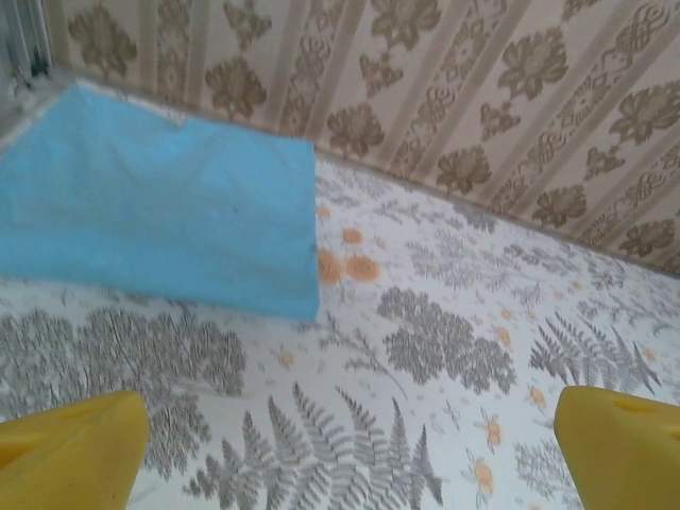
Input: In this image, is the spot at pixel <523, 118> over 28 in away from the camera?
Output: No
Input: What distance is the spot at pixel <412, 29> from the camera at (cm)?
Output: Roughly 39.7 cm from the viewpoint.
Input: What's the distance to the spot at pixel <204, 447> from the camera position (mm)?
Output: Depth: 237 mm.
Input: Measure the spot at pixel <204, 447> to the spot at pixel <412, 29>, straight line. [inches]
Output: That's roughly 15.6 in.
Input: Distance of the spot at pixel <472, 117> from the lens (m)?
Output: Roughly 0.456 m.
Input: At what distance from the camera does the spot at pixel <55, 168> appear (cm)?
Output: Around 29.8 cm.
